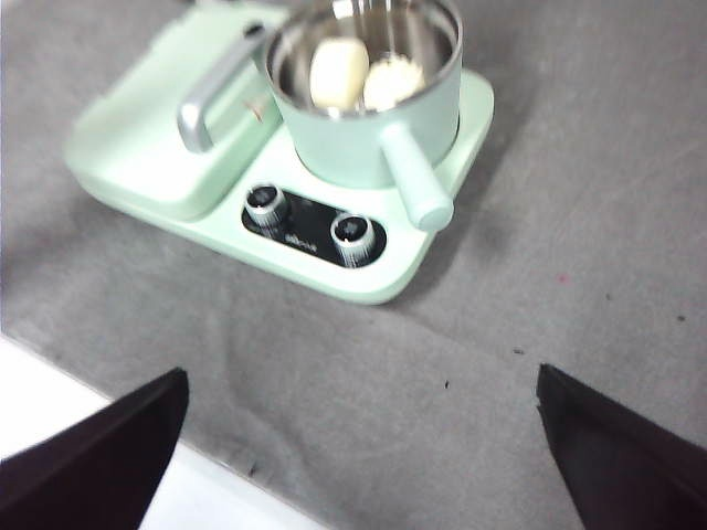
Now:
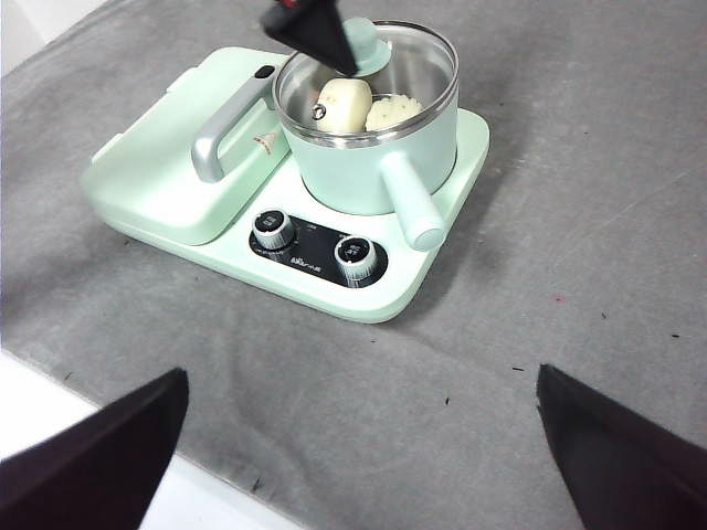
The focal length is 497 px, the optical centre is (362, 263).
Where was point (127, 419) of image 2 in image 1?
on the gripper
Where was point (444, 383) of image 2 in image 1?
[444, 366]
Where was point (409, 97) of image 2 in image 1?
[409, 59]
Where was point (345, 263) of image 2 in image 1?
[341, 242]
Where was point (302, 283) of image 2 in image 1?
[297, 262]
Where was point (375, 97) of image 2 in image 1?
[372, 59]
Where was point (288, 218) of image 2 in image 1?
[282, 193]
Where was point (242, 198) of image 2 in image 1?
[233, 170]
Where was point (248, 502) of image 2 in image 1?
[245, 486]
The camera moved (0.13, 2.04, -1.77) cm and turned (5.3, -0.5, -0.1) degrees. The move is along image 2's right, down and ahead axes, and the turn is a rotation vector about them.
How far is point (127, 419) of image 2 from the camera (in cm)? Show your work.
Match in image 1: it moves with the camera, so can't triangulate
Depth by eye ≈ 9.6 cm
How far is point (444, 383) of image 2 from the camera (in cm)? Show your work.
Match in image 1: (444, 366)
Lens distortion: small
With the camera's turn undone = (444, 366) rotated by (-5.3, 0.5, 0.1) degrees = (450, 415)
Disparity in y = 415 − 383 = 32 px
Pixels from centre = 415 − 263 = 152 px
Depth = (focal length × move down − pixels from centre × move ahead) ÷ disparity = (497 × 2.04 − 152 × (-1.77)) ÷ 32 = (1013.88 − (-269.04)) ÷ 32 = 1282.92 ÷ 32 = 40.1 cm
